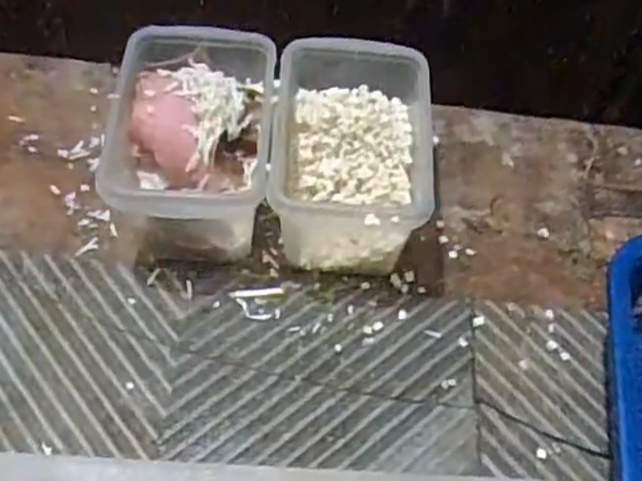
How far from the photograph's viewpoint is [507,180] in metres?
0.60

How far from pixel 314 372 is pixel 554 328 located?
0.17 m

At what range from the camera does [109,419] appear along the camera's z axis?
1.562 ft

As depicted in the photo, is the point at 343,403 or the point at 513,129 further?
the point at 513,129

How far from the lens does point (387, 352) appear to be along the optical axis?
0.51 metres

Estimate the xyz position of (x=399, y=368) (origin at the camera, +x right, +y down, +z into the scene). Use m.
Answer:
(0.052, 0.086, 0.505)

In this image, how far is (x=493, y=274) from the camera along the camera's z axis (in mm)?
563

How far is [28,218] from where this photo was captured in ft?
1.84

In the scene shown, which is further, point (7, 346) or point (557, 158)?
point (557, 158)

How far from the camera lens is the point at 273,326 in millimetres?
516

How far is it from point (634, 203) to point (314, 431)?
0.32 m

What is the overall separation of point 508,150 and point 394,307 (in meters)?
0.18

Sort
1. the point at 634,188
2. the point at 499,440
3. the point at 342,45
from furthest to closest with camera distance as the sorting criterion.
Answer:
the point at 634,188 → the point at 342,45 → the point at 499,440

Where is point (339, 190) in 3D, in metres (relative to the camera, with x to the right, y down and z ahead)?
(0.013, -0.036, 0.547)

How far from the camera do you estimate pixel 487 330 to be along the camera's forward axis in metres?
0.52

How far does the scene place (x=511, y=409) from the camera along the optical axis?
49.5cm

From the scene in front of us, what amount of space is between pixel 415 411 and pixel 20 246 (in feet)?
0.98

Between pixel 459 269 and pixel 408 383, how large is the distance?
106 mm

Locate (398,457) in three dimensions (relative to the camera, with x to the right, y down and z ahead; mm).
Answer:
(48, 135, 472)

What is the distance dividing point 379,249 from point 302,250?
58mm

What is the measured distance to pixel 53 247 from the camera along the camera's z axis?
0.55 m

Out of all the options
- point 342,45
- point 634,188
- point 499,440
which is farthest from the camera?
point 634,188

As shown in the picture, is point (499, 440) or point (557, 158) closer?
point (499, 440)
